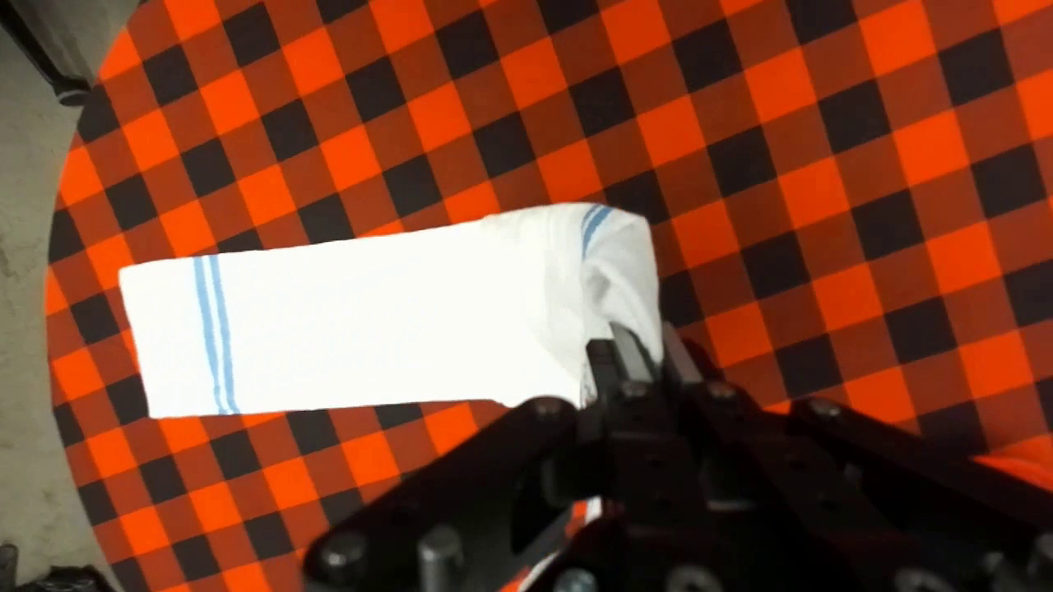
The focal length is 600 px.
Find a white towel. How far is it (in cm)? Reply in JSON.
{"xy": [451, 313], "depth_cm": 47.3}
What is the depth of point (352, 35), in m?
0.474
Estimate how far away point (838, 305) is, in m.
0.446
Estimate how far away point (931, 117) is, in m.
0.419
